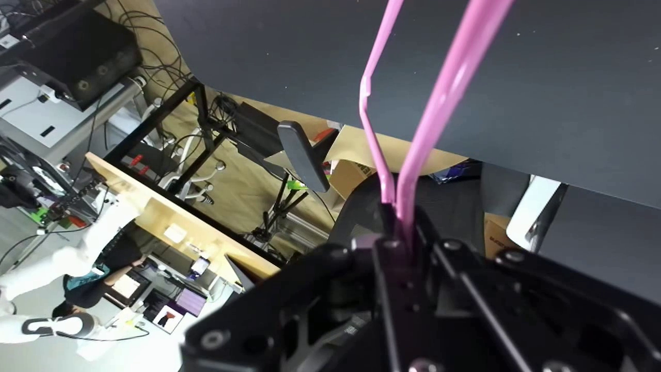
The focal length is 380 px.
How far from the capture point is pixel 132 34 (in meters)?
2.175

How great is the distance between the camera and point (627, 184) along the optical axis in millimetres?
479

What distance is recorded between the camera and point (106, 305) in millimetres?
3949

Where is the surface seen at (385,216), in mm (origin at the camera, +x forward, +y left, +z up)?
(155, -22, -12)

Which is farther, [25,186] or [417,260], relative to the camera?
[25,186]

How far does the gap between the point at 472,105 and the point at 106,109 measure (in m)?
2.402

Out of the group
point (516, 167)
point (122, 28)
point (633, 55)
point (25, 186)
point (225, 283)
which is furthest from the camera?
point (225, 283)

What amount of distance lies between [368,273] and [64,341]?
4.798 m

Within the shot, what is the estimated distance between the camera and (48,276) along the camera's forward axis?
1.686m

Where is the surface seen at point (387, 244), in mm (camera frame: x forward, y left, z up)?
(128, -19, -19)

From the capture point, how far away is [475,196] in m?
0.973

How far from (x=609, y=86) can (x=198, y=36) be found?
62.5 cm

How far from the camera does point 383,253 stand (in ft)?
0.403

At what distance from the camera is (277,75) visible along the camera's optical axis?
659 mm

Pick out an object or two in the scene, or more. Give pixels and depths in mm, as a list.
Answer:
- wooden desk (176, 211): 1598 mm

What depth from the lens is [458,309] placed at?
0.350 ft

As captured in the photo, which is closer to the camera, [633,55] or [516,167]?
[633,55]

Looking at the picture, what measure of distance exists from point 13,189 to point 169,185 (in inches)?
70.67
